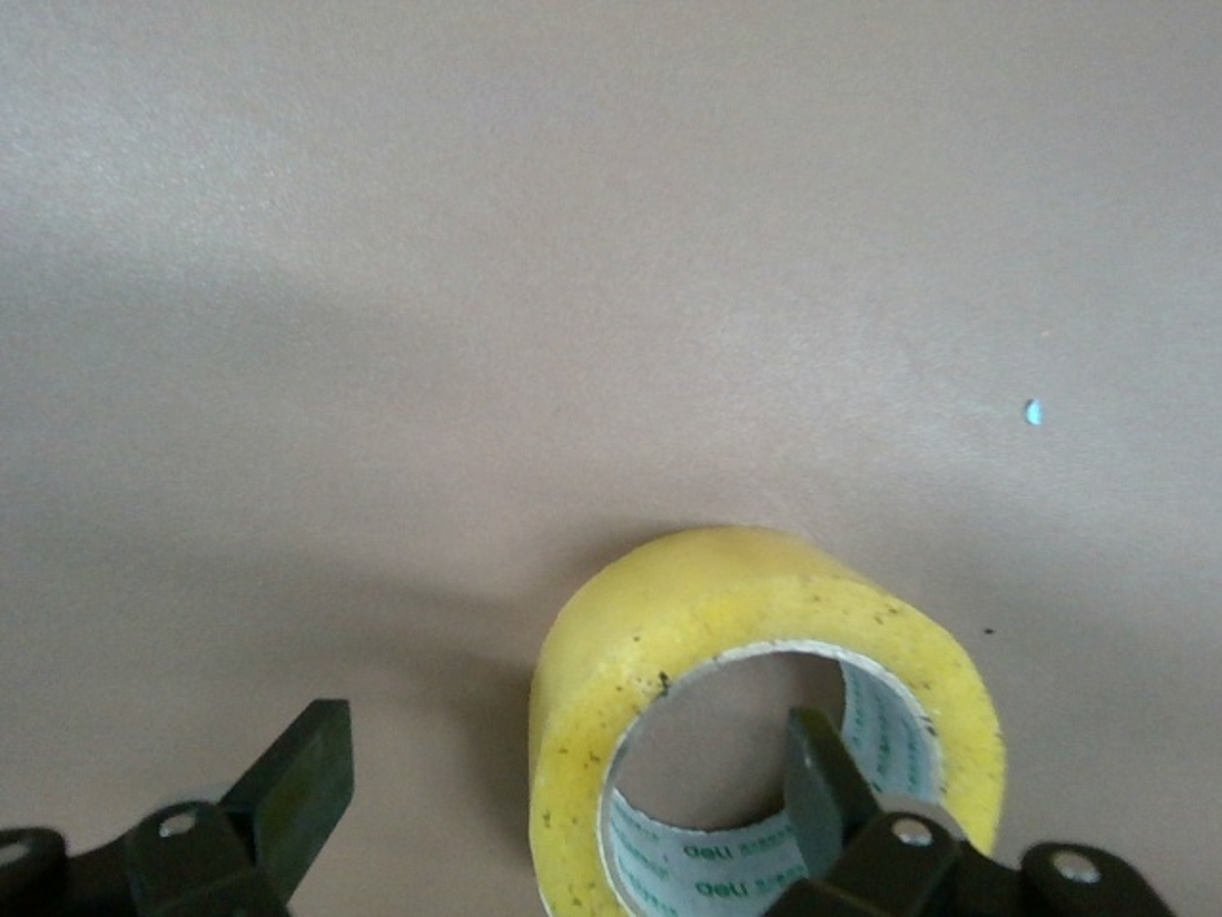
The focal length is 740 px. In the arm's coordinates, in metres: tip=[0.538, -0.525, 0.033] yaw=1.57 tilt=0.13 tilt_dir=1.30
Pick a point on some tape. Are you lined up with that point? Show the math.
Tape: at (701, 600)
Spot straight below the gripper: (570, 746)
Error right in the image ≈ 0.028 m
Error up in the image ≈ 0.034 m
Image right, in the arm's axes = (cos(yaw), sin(yaw)) = (cos(1.57), sin(1.57)) = (0.001, 1.000)
Image up, in the arm's axes = (-sin(yaw), cos(yaw)) = (-1.000, 0.001)
Move = error right × image right + error up × image up = 0.028 × (0.001, 1.000) + 0.034 × (-1.000, 0.001) = (-0.034, 0.028) m
New position = tip + move = (0.538, -0.525) + (-0.034, 0.028) = (0.504, -0.497) m
Length of the move = √((-0.034)² + 0.028²) = 0.044 m
Lined up (within 0.02 m)? 0.044 ≥ 0.02, so no
